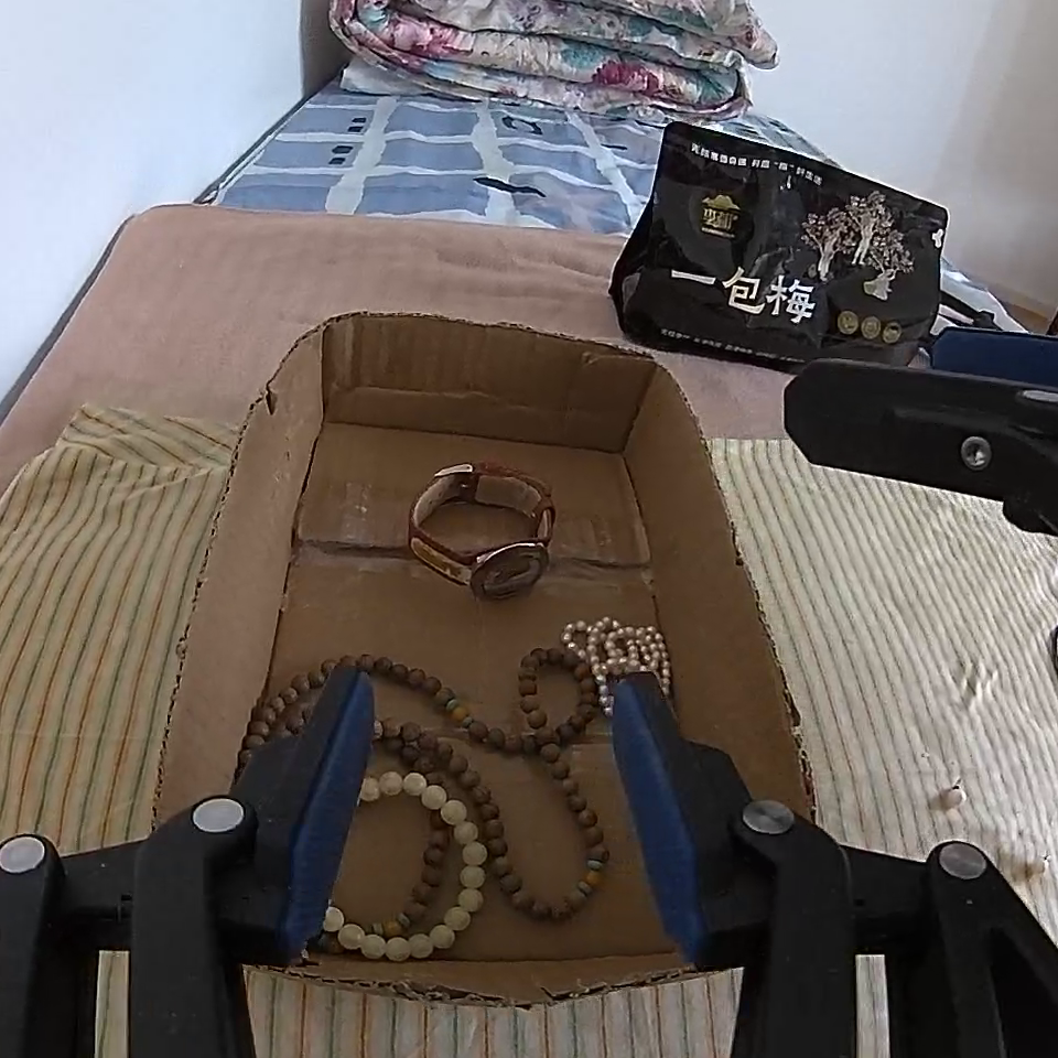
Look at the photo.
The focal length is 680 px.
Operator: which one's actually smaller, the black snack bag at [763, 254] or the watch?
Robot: The watch.
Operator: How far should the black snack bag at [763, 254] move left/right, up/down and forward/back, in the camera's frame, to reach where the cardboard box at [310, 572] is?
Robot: 9.9 in left / 7.6 in down / 5.1 in back.
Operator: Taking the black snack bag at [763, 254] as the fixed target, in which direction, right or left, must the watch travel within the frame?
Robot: Right.
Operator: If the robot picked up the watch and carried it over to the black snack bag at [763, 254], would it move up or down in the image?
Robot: Up.
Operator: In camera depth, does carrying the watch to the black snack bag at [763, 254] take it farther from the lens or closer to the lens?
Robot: Farther.
